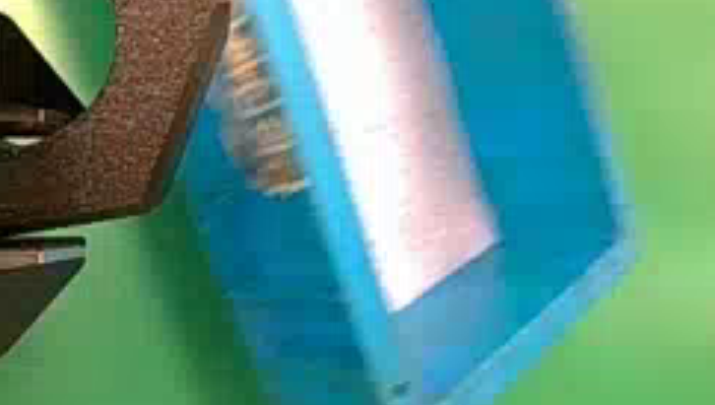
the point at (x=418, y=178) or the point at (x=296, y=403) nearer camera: the point at (x=296, y=403)
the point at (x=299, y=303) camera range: 29.1 cm
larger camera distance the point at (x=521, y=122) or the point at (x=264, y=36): the point at (x=521, y=122)
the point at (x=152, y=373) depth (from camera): 30.3 cm
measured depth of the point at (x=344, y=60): 38.2 cm
